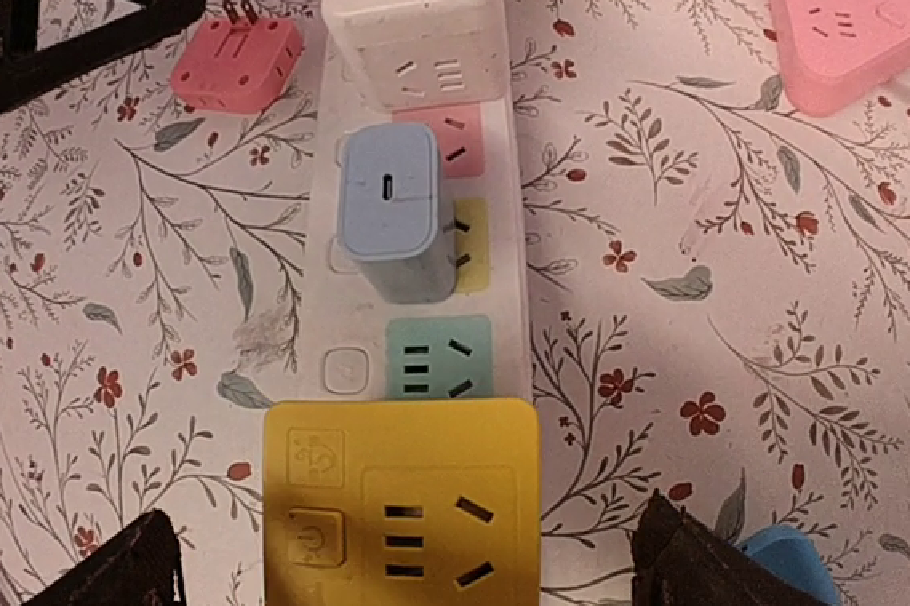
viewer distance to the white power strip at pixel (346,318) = 183 mm
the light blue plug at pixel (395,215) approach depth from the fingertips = 74 mm
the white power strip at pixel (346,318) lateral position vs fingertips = left: 19 mm
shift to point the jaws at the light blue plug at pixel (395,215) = left: 2 mm and up: 38 mm
